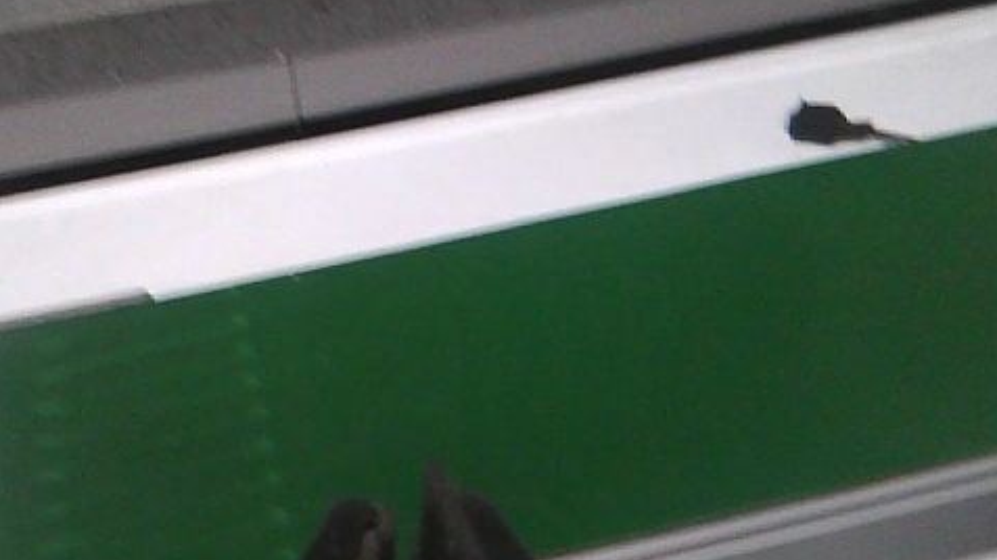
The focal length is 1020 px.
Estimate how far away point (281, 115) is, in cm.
58.1
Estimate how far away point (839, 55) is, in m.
0.613
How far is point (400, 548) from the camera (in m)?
0.331
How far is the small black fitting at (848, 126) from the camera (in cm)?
56.1
